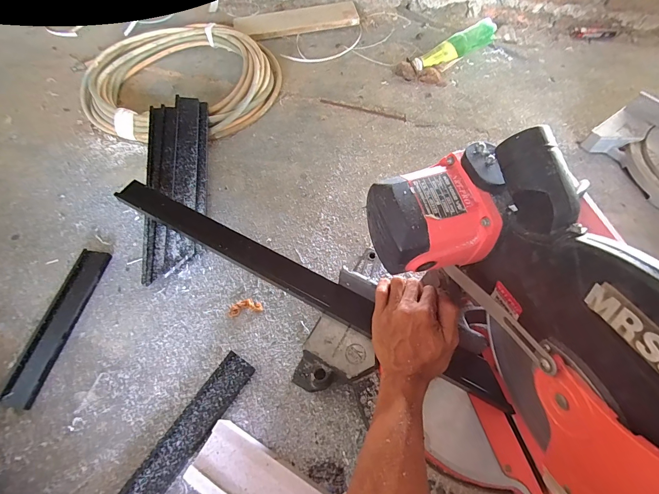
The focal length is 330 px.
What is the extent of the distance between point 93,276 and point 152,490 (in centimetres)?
35.8

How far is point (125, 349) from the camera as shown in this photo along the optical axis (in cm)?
52.9

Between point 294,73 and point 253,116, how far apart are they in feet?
0.615

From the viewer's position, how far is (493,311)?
331mm

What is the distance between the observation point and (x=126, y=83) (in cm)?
83.3

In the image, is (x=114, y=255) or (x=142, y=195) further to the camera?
(x=114, y=255)

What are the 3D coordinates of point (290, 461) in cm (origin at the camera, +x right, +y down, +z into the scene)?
(-5.3, 29.5, 45.5)

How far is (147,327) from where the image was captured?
547 mm

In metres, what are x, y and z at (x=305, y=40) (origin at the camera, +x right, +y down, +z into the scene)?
(-0.065, -0.572, 0.916)

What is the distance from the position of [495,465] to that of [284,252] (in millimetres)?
431

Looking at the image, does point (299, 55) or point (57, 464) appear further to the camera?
point (299, 55)

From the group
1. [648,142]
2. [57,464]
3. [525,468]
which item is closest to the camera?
[525,468]

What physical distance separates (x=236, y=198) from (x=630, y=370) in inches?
24.50

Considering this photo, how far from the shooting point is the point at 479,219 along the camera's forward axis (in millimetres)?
315

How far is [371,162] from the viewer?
70.7cm

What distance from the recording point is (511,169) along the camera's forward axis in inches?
10.89

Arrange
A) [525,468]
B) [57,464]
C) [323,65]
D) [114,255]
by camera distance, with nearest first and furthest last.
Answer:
[525,468]
[57,464]
[114,255]
[323,65]

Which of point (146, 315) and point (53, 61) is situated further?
point (53, 61)

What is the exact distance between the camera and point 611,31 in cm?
88.0

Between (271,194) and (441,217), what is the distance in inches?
17.10

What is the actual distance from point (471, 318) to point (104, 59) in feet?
3.287

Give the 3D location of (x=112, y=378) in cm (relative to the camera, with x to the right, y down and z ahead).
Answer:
(-33.3, 20.2, 50.8)

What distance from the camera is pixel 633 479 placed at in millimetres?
221
